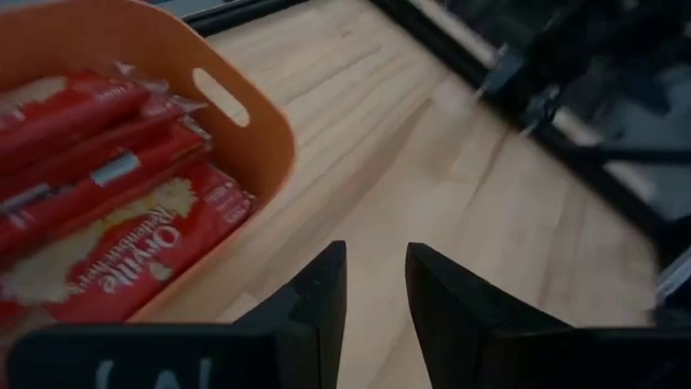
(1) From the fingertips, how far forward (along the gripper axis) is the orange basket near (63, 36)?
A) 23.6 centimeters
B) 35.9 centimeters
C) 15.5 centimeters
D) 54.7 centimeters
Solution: C) 15.5 centimeters
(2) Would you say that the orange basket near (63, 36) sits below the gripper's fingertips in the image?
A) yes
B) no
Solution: B) no
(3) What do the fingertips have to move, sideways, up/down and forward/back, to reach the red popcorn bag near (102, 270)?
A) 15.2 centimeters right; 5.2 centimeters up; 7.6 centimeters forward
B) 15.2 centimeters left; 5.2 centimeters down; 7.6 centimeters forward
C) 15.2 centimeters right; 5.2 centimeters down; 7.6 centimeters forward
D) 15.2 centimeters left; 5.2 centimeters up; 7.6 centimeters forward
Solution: B) 15.2 centimeters left; 5.2 centimeters down; 7.6 centimeters forward
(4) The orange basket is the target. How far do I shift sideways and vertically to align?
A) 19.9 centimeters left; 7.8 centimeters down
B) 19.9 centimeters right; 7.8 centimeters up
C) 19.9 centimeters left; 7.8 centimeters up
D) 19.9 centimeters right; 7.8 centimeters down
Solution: C) 19.9 centimeters left; 7.8 centimeters up
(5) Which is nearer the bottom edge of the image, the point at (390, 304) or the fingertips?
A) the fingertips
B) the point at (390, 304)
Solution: B) the point at (390, 304)
